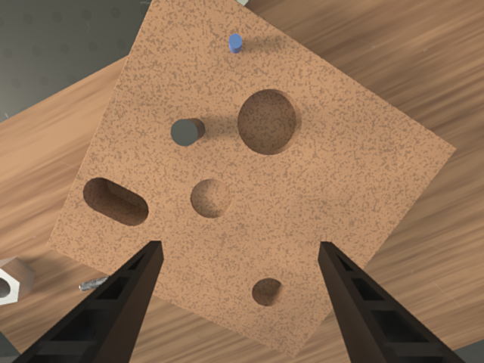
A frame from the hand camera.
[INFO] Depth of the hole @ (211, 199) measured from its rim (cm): 0.5
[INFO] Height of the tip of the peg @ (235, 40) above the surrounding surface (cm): 1.2
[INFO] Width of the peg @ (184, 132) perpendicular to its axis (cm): 1.3
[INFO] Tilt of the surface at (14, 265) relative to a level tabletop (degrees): 90
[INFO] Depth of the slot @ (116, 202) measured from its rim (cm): 3.2
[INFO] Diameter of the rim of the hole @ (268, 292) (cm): 2.4
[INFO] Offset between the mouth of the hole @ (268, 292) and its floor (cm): 1.4
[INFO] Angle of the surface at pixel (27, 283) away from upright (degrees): 0
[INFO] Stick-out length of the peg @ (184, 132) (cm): 3.3
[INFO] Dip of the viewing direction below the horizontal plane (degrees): 75
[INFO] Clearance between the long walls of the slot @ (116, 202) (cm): 2.4
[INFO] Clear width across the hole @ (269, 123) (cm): 4.0
